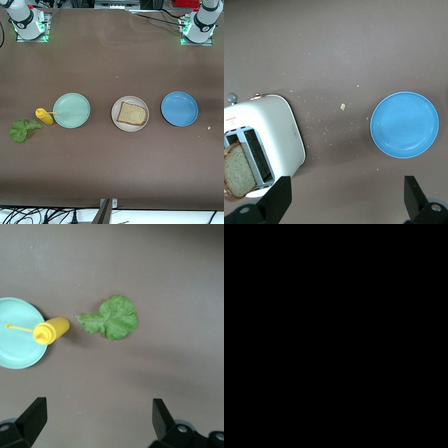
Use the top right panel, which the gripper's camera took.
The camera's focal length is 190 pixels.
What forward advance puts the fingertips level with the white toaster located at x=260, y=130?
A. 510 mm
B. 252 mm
B. 252 mm

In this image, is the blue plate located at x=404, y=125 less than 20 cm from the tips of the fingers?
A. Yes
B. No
B. No

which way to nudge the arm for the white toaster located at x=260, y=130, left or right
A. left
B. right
A. left

